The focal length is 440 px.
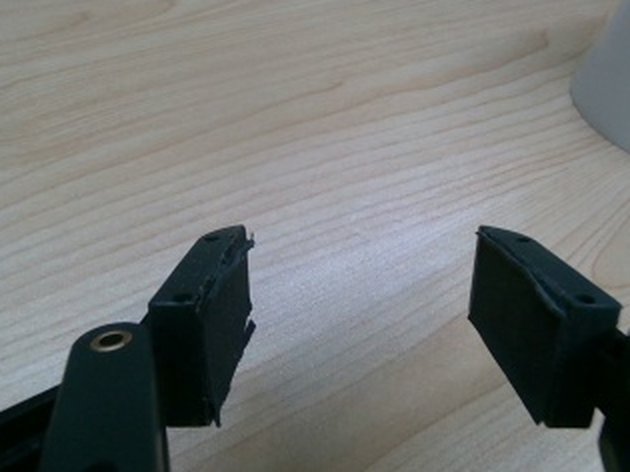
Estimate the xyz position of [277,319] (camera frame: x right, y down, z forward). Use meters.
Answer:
(-0.012, 0.025, 0.133)

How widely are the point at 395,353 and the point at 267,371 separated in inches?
1.50

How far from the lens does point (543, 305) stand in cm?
7.3

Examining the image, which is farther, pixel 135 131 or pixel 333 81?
pixel 333 81

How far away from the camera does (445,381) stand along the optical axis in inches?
4.96

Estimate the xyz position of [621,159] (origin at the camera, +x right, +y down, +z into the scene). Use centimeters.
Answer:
(13.5, -3.4, 18.8)

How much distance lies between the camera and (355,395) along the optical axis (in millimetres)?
122

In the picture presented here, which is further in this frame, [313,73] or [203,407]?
[313,73]

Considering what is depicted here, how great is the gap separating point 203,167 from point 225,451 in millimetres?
99

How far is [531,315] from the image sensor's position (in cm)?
7.7

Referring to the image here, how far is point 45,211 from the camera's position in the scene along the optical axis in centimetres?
14.7

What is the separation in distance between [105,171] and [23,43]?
93 millimetres

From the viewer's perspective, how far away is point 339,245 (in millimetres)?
150

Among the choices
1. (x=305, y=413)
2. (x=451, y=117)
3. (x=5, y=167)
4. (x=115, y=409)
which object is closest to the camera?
(x=115, y=409)

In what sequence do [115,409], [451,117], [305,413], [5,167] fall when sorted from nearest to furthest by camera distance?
[115,409] → [305,413] → [5,167] → [451,117]

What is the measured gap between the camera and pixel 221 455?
4.35 inches

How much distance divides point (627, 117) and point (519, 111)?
4.3 cm

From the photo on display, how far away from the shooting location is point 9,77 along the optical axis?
0.600 ft

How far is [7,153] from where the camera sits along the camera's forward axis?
0.160m

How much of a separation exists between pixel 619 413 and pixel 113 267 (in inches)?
5.23

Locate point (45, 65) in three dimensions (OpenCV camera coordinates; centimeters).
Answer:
(-11.8, -7.5, 18.9)

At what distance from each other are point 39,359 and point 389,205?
12.1 centimetres

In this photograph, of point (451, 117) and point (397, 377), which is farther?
point (451, 117)
